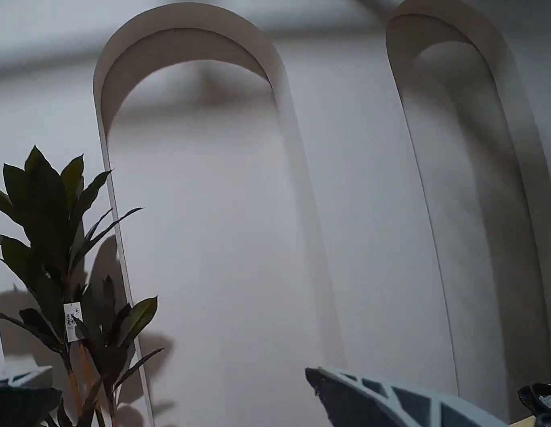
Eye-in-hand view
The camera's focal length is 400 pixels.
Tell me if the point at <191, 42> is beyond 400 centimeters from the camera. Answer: No.
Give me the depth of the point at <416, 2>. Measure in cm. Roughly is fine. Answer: 204
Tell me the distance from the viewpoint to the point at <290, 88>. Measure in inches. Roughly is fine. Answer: 67
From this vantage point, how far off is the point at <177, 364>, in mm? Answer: 1556
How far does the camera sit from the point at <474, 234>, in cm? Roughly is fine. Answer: 205
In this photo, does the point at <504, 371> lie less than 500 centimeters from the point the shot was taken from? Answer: Yes.
